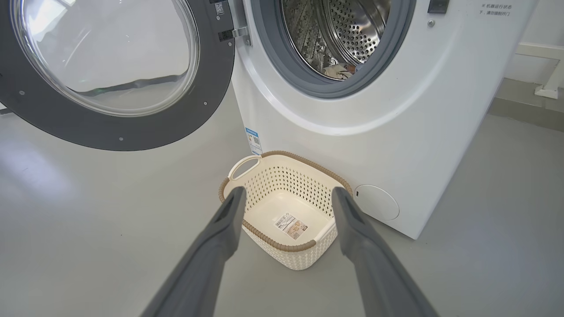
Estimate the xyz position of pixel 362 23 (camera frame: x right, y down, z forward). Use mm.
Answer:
(225, -367, 590)

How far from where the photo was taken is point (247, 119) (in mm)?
670

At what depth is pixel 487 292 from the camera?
375 mm

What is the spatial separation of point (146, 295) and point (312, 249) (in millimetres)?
375

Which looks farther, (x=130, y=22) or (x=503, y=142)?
(x=503, y=142)

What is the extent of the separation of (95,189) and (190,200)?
1.339ft

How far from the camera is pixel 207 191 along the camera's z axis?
67.6 cm

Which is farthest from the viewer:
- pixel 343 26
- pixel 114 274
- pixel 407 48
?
pixel 343 26

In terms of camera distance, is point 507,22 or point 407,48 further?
point 407,48

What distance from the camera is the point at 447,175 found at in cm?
33.0

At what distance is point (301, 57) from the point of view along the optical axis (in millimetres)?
515

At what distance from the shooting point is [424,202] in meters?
0.386

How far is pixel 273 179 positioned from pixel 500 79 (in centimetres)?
49.3

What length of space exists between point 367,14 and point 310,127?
36.8cm

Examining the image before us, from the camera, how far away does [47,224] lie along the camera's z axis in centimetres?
65.4

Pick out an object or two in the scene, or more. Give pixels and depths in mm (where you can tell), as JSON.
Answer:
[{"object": "basket", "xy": [309, 257], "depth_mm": 386}, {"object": "raised step", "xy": [528, 101]}, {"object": "clothes", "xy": [337, 70], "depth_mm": 555}]

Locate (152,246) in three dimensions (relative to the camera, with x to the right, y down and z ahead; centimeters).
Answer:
(-32.5, 22.7, 54.4)

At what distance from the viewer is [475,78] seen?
246mm
